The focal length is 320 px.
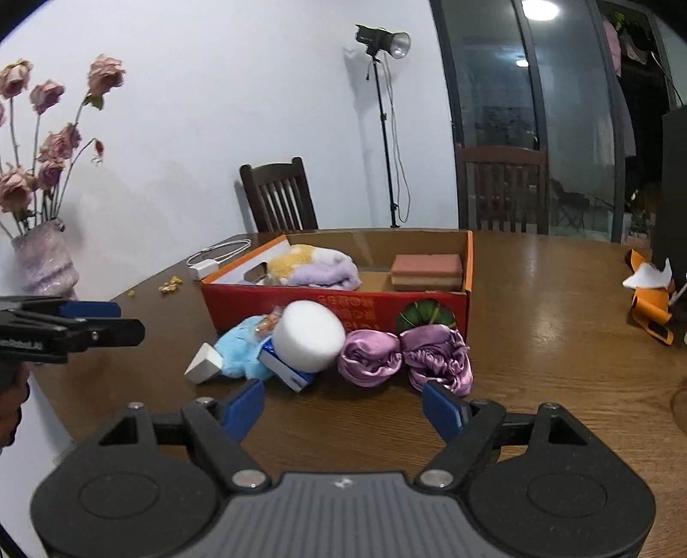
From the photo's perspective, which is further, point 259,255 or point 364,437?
point 259,255

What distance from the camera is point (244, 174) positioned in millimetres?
978

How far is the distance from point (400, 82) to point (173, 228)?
1681 mm

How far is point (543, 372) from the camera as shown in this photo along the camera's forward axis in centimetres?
26.0

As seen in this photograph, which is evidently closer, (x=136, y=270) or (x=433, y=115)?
(x=136, y=270)

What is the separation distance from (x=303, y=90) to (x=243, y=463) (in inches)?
65.85

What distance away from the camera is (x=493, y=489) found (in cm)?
4.9

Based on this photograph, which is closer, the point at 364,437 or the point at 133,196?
the point at 364,437

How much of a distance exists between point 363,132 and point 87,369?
2.04m

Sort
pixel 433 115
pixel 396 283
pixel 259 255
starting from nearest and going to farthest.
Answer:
1. pixel 396 283
2. pixel 259 255
3. pixel 433 115

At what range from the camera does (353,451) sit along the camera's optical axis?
224 mm

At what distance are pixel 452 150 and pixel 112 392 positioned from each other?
2.05 meters

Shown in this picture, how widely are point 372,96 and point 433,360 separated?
6.744 feet

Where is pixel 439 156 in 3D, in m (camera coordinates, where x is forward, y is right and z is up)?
(1.796, 0.603, 0.969)

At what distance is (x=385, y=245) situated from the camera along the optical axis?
50.9 cm

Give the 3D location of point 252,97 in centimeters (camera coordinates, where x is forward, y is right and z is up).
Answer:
(101.2, -35.7, 83.0)

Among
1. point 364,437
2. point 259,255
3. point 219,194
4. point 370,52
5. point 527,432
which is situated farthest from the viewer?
point 370,52

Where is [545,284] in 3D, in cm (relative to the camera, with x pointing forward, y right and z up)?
(41.9, 30.8, 3.9)

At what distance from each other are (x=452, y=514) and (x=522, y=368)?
27.5cm

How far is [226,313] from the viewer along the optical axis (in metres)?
0.39

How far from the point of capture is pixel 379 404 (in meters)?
0.27

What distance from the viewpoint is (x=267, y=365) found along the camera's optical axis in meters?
0.29

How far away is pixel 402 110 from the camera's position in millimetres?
1722
